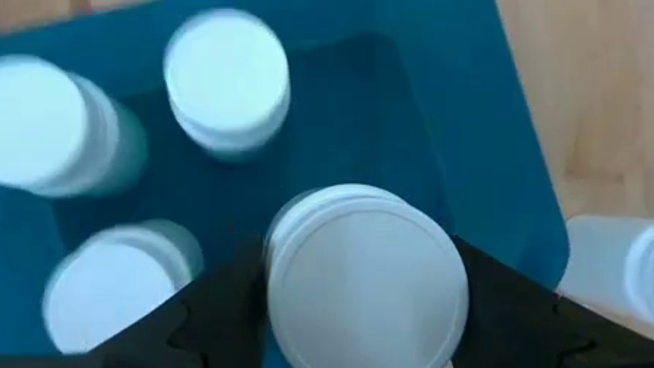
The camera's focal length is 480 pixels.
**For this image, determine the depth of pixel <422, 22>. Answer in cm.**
20.0 cm.

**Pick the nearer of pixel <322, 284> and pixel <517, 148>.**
Pixel <322, 284>.

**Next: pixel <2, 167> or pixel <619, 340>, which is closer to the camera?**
Pixel <619, 340>.

